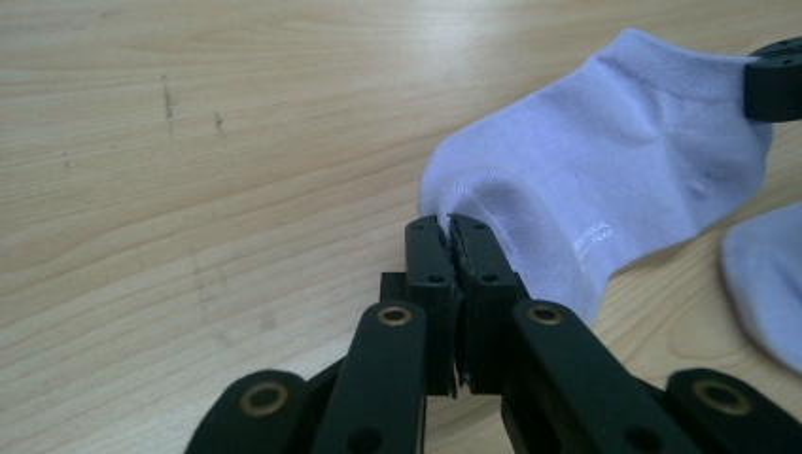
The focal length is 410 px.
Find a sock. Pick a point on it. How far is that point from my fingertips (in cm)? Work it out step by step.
Where the fingertips would meet: at (437, 234), depth ≈ 11.2 cm
Sock: at (613, 163), depth ≈ 16.9 cm
Ahead = object depth − fingertip depth = 16.9 − 11.2 = 5.7 cm
Right of the fingertips ≈ 7.8 cm
Down from the fingertips ≈ -2.8 cm
Distance = √(ahead² + right² + down²) = √(5.7² + 7.8² + (-2.8)²) = 10.1 cm
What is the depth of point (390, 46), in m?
0.232
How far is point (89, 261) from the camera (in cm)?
15.4
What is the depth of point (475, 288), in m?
0.077
